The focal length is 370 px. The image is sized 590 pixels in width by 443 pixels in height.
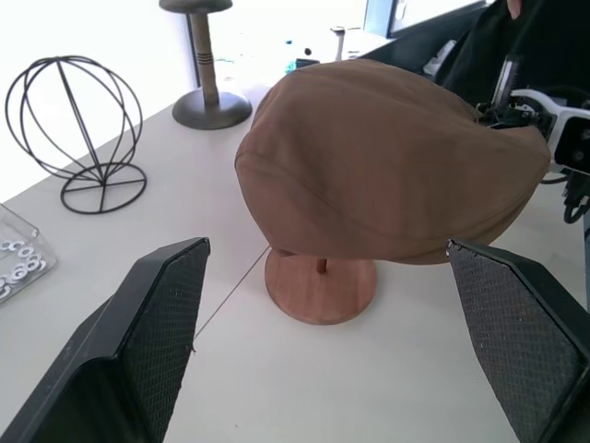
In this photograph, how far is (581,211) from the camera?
336 mm

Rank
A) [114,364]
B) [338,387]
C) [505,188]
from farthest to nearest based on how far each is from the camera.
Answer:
[338,387] > [505,188] > [114,364]

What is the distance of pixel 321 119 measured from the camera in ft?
0.812

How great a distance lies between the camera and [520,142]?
0.241 m

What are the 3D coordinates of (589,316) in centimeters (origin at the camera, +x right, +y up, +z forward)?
(5.3, -1.7, 6.4)

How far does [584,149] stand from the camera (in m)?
0.282

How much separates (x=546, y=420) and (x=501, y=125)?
0.297 metres

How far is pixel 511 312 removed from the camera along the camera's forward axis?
0.076 metres

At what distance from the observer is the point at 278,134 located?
244 millimetres

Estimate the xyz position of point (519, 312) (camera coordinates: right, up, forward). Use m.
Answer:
(0.046, -0.018, 0.073)

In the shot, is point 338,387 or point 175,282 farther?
point 338,387

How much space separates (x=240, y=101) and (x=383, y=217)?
1.903ft

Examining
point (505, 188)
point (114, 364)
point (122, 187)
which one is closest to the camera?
point (114, 364)

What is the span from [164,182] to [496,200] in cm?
47.1

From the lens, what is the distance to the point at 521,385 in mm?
72

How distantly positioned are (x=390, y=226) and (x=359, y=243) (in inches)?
0.99

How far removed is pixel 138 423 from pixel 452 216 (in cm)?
22.4

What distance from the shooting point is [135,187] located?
1.817 feet

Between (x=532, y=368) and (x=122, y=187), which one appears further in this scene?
(x=122, y=187)

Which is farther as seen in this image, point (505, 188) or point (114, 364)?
point (505, 188)

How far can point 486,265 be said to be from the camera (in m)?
0.085

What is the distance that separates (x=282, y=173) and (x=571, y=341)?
20.1 centimetres

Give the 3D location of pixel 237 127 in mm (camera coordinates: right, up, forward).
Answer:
(-110, 181, 688)
